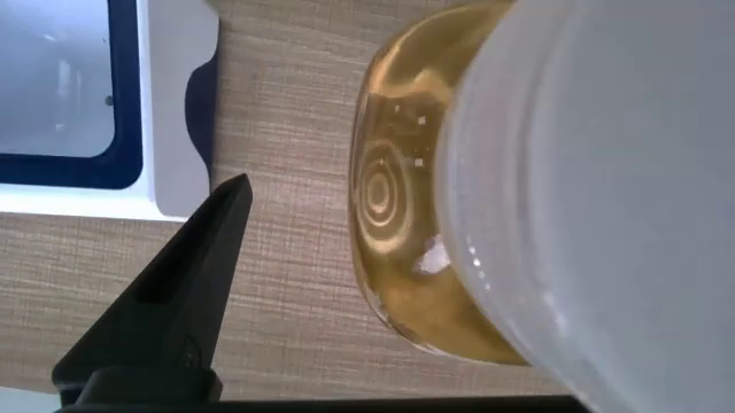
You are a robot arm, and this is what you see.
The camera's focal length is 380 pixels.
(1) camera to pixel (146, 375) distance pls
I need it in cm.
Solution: 6.1 centimetres
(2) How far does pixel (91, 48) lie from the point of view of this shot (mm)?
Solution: 143 millimetres
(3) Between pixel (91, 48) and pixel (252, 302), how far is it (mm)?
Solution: 135 millimetres
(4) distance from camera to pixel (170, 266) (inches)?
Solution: 3.4 inches
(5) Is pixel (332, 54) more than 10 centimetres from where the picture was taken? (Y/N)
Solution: Y
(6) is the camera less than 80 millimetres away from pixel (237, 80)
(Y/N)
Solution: N
